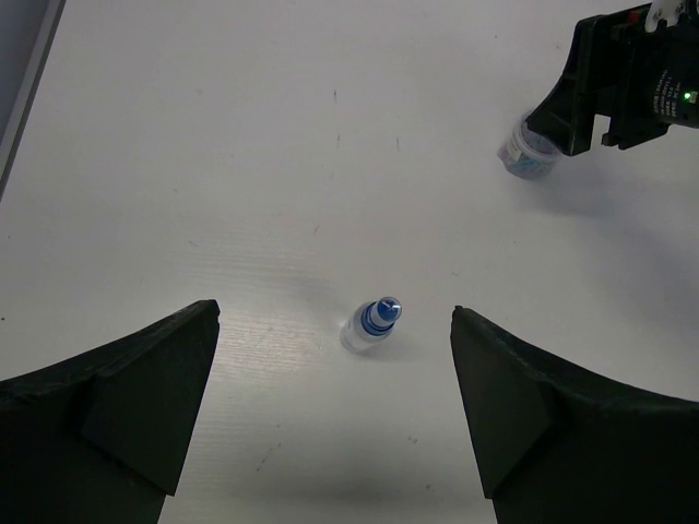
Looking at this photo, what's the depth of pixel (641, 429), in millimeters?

~51 mm

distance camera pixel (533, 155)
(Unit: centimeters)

~42.2 cm

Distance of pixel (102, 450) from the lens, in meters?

~0.082 m

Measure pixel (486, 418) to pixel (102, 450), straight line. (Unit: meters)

~0.087 m

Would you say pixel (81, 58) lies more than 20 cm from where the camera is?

yep

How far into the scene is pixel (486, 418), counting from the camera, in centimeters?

~10.9 cm

